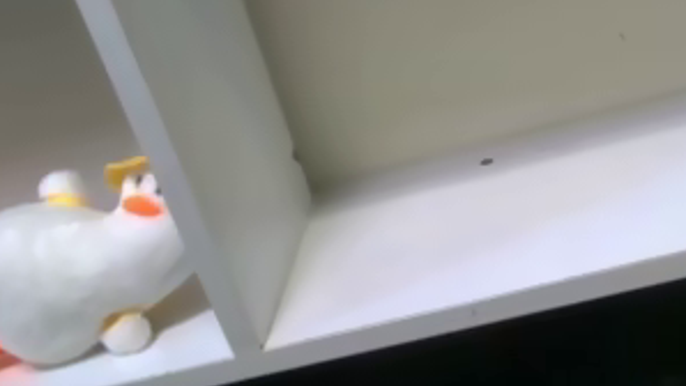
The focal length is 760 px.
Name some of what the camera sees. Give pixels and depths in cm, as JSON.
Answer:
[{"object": "white divider", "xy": [169, 70], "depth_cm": 31.6}]

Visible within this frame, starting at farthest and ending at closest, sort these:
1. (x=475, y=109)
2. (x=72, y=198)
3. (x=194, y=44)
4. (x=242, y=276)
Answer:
1. (x=475, y=109)
2. (x=72, y=198)
3. (x=194, y=44)
4. (x=242, y=276)

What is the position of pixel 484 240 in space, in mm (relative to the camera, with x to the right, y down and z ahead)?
(68, 22, 356)

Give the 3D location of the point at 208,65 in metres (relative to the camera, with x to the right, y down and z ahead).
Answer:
(-0.060, -0.057, 0.361)

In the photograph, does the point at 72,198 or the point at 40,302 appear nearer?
the point at 40,302

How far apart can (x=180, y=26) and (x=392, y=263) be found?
0.461 feet

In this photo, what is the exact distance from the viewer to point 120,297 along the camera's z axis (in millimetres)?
350

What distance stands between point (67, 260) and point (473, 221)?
7.50 inches

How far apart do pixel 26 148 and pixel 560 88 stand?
32.5 cm

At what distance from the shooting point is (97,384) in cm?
33.8

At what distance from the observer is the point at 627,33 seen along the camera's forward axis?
0.461 meters

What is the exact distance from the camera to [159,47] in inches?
12.30

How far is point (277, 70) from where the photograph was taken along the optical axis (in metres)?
0.476

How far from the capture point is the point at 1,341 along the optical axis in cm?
36.2

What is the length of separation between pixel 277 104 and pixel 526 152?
15.3cm

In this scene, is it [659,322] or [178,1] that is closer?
[178,1]

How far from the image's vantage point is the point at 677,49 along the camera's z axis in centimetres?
46.2

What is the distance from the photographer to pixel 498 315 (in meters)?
0.302
